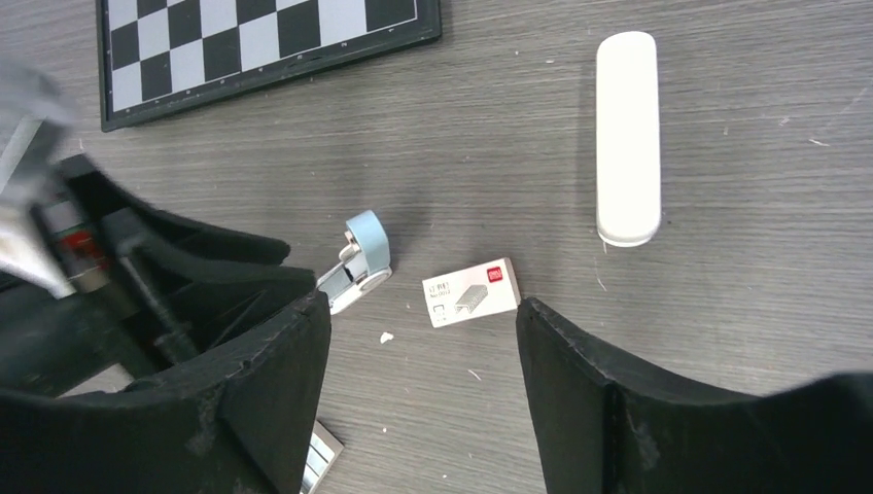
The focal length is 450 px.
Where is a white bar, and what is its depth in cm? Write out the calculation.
Position in the image: (629, 139)
Edges: (629, 32), (629, 247)
Span in pixels = 247 - 32 = 215 px
True span ≈ 10.5 cm
Distance from the camera = focal length × true span / span in pixels = 450 × 10.5 / 215 = 22.0 cm
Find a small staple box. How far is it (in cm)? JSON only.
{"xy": [470, 293], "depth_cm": 26.4}
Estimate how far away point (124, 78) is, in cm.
37.4
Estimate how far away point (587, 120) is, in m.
0.258
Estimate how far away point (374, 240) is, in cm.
24.0
